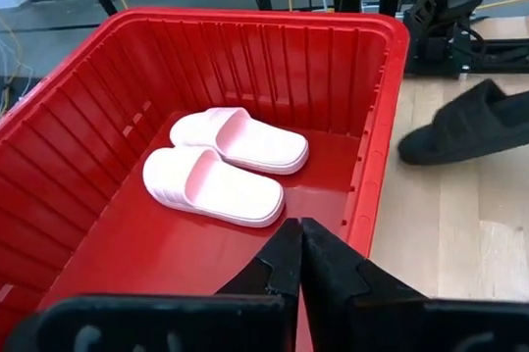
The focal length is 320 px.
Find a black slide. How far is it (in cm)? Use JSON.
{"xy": [490, 122], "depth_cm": 36.8}
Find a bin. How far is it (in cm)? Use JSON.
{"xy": [64, 233], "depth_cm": 47.3}
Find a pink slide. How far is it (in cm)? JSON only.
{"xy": [258, 146], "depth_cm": 52.2}
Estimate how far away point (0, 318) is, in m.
0.41
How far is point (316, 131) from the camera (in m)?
0.56
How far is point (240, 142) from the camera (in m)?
0.53
